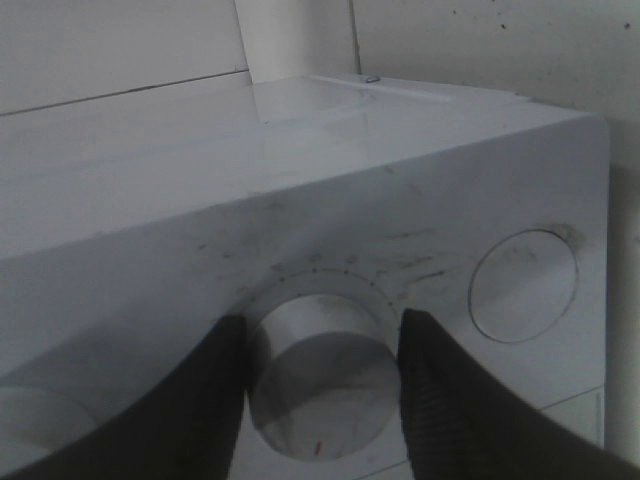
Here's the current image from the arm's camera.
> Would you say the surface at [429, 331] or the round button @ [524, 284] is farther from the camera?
The round button @ [524, 284]
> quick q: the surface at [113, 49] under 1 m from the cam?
Yes
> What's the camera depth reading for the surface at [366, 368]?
0.114 m
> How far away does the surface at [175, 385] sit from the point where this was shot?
0.084 m
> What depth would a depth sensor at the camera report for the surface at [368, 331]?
0.116 m
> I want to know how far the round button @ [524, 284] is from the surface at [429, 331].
0.056 m
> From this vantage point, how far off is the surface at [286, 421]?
0.113 m
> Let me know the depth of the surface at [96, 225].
0.117 m
